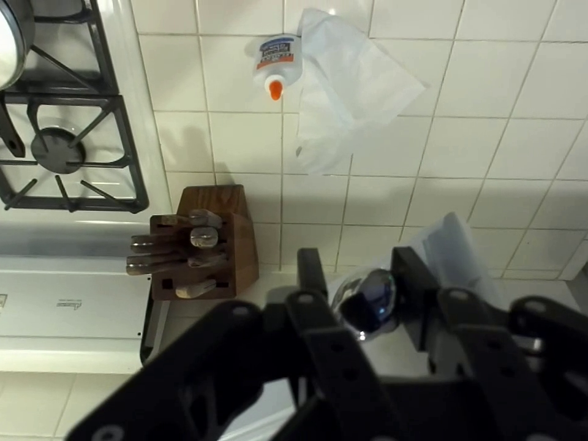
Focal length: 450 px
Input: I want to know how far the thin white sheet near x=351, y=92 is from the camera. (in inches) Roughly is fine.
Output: 25
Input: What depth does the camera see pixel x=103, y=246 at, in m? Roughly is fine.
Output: 0.84
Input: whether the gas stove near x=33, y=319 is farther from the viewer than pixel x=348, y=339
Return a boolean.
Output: True
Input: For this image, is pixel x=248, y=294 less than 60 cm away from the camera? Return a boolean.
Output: False
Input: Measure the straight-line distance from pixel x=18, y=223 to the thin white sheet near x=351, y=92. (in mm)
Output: 660
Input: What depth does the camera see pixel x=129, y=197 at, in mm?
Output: 797
